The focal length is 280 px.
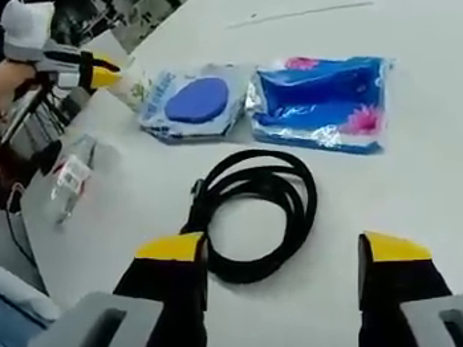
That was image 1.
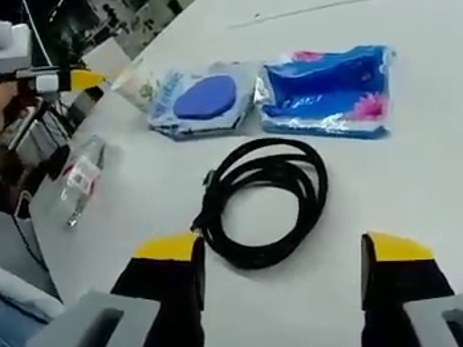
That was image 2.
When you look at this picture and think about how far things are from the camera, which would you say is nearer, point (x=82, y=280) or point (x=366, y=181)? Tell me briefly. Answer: From the camera's viewpoint, the closer of point (x=82, y=280) and point (x=366, y=181) is point (x=366, y=181).
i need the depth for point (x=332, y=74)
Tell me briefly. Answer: Point (x=332, y=74) is at a depth of 22.7 cm.
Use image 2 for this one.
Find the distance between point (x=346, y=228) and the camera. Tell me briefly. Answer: Seen from the camera, point (x=346, y=228) lies at a depth of 17.6 cm.
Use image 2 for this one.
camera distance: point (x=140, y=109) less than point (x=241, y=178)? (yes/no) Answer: no
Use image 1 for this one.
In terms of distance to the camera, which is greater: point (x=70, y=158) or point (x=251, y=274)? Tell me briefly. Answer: Comparing how far point (x=70, y=158) and point (x=251, y=274) are from the camera, the farther is point (x=70, y=158).
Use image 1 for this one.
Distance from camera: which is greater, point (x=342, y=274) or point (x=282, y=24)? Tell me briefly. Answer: Of point (x=342, y=274) and point (x=282, y=24), the one sitting further away is point (x=282, y=24).
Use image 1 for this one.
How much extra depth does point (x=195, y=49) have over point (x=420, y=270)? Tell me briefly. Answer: The extra depth of point (x=195, y=49) over point (x=420, y=270) is 43.4 cm.
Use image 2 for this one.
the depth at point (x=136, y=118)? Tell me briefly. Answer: Looking through the camera, point (x=136, y=118) is about 49.5 cm away.
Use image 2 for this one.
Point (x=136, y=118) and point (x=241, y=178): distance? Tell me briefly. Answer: The vector from point (x=136, y=118) to point (x=241, y=178) has a length of 31.9 cm.
